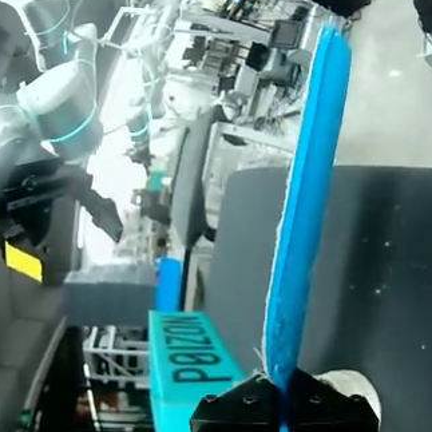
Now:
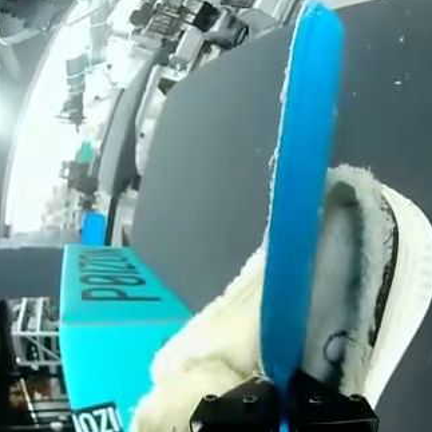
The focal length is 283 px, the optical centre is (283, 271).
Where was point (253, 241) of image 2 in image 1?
hidden
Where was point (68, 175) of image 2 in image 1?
[140, 203]
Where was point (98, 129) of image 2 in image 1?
[167, 158]
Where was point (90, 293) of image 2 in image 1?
[178, 374]
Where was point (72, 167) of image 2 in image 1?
[144, 195]
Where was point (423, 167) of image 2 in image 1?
[381, 366]
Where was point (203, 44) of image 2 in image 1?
[259, 83]
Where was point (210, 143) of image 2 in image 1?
[264, 267]
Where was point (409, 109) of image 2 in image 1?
[383, 319]
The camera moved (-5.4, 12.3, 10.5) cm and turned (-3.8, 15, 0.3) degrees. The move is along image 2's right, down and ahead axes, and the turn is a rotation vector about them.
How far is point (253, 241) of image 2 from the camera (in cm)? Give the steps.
Match in image 1: hidden, so can't triangulate
Depth ≈ 24.0 cm
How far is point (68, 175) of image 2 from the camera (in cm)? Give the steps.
Match in image 1: (140, 203)
Lens distortion: too large to triangulate
Depth ≈ 339.9 cm
